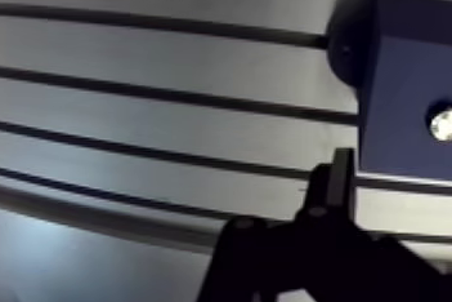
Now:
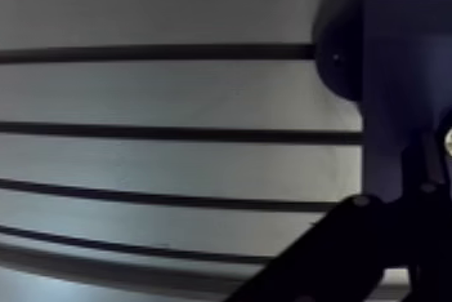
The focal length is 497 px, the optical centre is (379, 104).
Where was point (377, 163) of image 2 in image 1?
[372, 140]
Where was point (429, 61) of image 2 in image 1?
[427, 63]
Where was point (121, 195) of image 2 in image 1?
[130, 149]
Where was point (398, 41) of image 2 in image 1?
[406, 46]
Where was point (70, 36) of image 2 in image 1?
[110, 2]
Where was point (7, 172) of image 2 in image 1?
[21, 118]
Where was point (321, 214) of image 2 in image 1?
[308, 182]
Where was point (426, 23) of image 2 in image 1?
[428, 34]
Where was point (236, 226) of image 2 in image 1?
[232, 186]
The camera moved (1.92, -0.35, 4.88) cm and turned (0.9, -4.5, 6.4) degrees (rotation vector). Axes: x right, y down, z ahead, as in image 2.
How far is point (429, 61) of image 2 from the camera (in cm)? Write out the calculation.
Match in image 1: (427, 63)
Lens distortion: small
With the camera's turn undone = (427, 63) rotated by (-0.9, 4.5, -6.4) degrees = (462, 63)
Shift in x = 462 − 429 = 33 px
Pixels from centre = 462 − 379 = 83 px
Depth = (focal length × move right − pixels from centre × move ahead) ÷ shift = (497 × 1.92 − 83 × 4.88) ÷ 33 = (954.24 − 405.04) ÷ 33 = 549.2 ÷ 33 = 16.6 cm
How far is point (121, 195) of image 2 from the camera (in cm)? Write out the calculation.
Match in image 1: (130, 149)
Lens distortion: too large to triangulate
Estimated depth ≈ 28.8 cm
